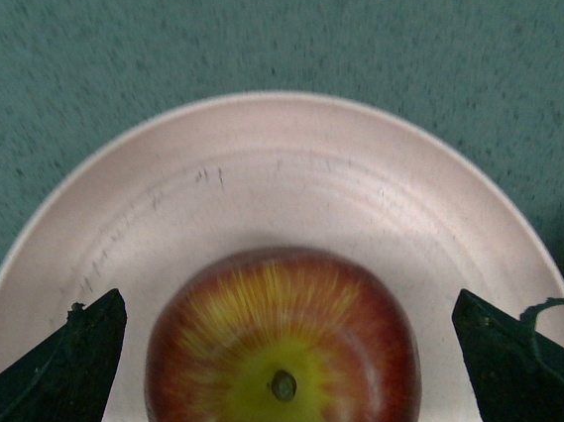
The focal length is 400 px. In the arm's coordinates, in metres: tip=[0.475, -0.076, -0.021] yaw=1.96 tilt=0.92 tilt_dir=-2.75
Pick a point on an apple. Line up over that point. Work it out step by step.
Apple: pixel (282, 360)
Going straight down, the gripper lands at: (289, 303)
Gap right in the image ~ -0.002 m
Gap up in the image ~ -0.014 m
Image right, in the arm's axes = (cos(yaw), sin(yaw)) = (cos(1.96), sin(1.96)) = (-0.379, 0.925)
Image up, in the arm's axes = (-sin(yaw), cos(yaw)) = (-0.925, -0.379)
Move = gap right * image right + gap up * image up = -0.002 * (-0.379, 0.925) + (-0.014) * (-0.925, -0.379) = (0.014, 0.003) m
Target = tip + move = (0.475, -0.076) + (0.014, 0.003) = (0.489, -0.073) m
Length of the move = sqrt(0.014**2 + 0.003**2) = 0.014 m
Lined up already (within 0.02 m)? 0.014 < 0.02, so yes
